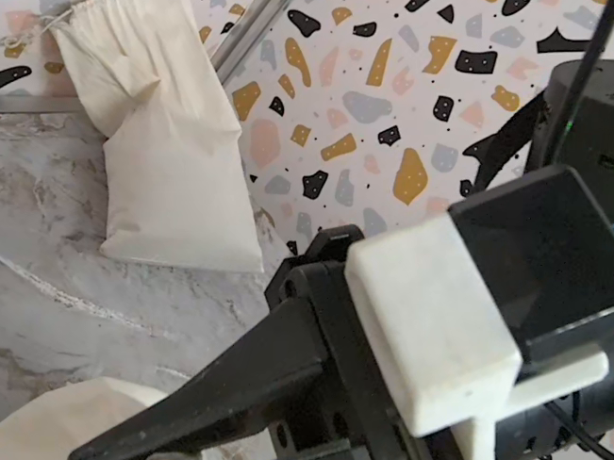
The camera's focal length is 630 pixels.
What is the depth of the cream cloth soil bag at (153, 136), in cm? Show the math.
Actual span ≈ 13.8 cm
Edge pixels: (105, 148), (234, 117)
Apparent span = sqrt((234 - 105)^2 + (148 - 117)^2) = 133 px
Depth = focal length * actual span / apparent span = 630 * 13.8 / 133 = 65.4 cm
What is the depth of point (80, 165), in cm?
64.4
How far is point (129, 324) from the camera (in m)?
0.549
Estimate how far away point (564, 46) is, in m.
0.675
